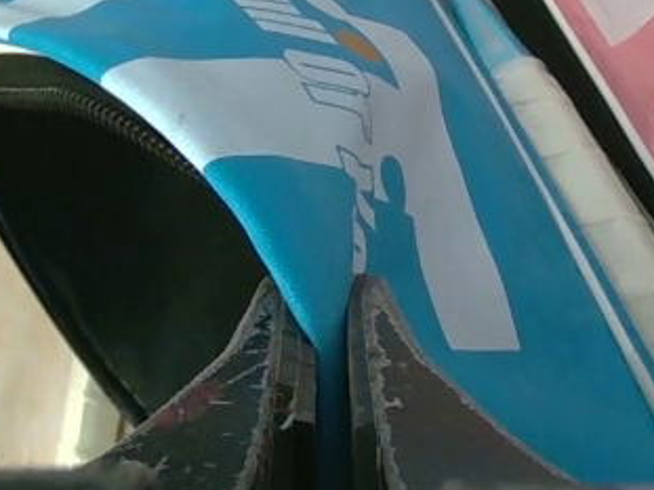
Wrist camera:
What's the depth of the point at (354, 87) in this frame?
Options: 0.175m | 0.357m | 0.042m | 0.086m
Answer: 0.175m
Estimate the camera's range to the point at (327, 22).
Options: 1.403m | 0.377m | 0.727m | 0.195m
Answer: 0.195m
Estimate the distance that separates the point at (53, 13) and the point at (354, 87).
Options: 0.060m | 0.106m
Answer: 0.060m
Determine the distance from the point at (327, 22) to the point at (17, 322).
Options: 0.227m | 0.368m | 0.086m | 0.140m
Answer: 0.368m
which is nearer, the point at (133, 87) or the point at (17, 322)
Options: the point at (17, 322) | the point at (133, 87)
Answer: the point at (133, 87)
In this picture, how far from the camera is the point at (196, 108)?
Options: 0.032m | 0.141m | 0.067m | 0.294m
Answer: 0.141m
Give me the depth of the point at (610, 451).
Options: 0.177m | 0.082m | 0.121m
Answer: 0.177m
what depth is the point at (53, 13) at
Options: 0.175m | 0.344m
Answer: 0.175m
